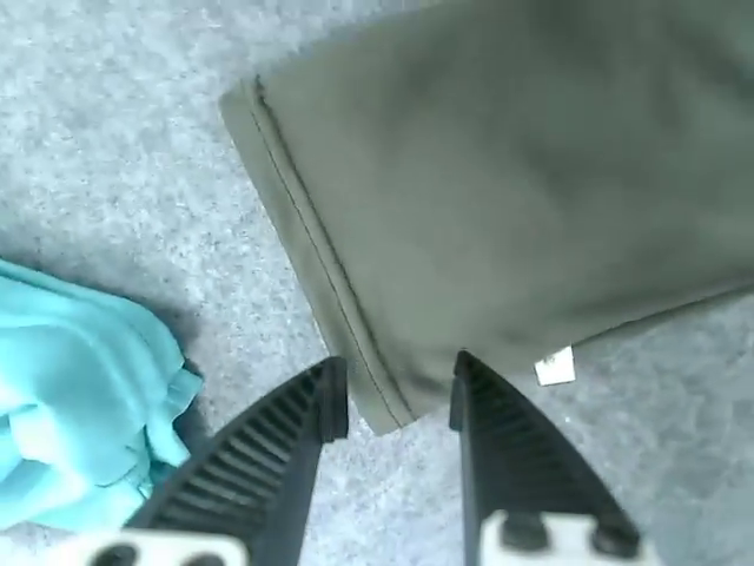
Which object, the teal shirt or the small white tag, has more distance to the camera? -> The small white tag.
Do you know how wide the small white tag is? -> It measures about 1.6 centimetres.
